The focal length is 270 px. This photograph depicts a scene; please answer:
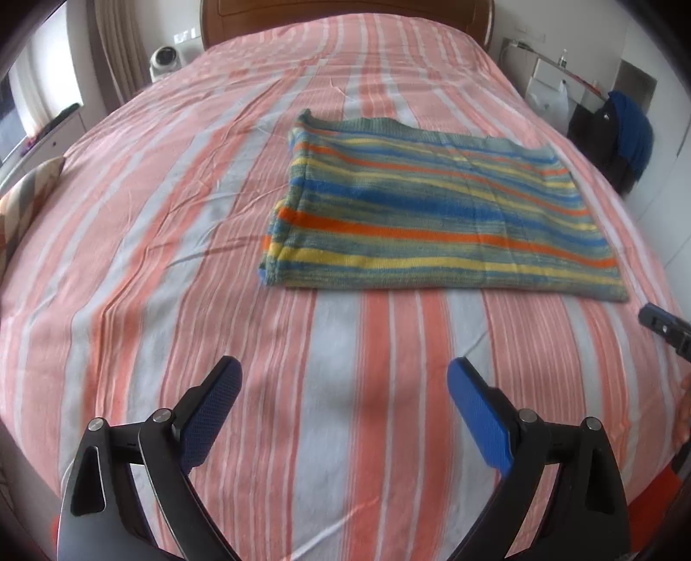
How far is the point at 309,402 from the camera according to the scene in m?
0.122

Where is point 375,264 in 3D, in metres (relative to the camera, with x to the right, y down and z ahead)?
(0.019, -0.012, 0.159)

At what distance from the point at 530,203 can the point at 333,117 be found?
10.16 inches

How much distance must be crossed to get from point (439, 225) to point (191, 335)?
180 millimetres

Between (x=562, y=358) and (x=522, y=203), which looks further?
(x=522, y=203)

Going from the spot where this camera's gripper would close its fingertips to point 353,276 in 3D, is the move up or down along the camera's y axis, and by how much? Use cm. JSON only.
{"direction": "up", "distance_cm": 4.0}

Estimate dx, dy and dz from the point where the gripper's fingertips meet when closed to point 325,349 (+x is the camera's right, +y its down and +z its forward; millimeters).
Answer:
(-9, -1, 7)

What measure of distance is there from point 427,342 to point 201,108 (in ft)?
1.596

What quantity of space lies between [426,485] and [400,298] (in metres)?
0.107

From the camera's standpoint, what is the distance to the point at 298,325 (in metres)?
0.144

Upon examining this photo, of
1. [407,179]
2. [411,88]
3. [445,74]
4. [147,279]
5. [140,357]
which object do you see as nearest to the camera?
[140,357]

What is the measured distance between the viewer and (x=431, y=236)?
0.573ft

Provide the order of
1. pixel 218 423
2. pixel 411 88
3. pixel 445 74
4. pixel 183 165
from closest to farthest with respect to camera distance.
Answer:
pixel 218 423 < pixel 183 165 < pixel 411 88 < pixel 445 74

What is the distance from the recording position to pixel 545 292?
0.157 metres

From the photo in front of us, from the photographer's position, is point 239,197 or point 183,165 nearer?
point 239,197

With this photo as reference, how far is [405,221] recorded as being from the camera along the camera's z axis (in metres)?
0.180

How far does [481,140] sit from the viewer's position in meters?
0.289

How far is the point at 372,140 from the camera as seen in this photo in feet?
0.837

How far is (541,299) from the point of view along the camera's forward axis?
153 millimetres

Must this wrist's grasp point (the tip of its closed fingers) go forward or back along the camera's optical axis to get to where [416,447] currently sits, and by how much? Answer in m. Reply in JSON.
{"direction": "back", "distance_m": 0.021}

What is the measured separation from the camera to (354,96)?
356mm

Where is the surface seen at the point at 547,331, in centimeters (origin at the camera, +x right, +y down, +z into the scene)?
(13.8, 3.1, 13.9)

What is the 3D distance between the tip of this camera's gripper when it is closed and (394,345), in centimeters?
2.9

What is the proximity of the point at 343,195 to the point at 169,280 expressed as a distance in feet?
0.437

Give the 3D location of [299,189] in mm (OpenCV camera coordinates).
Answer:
(-29, -64, 168)

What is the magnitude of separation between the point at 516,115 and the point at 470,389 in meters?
0.617
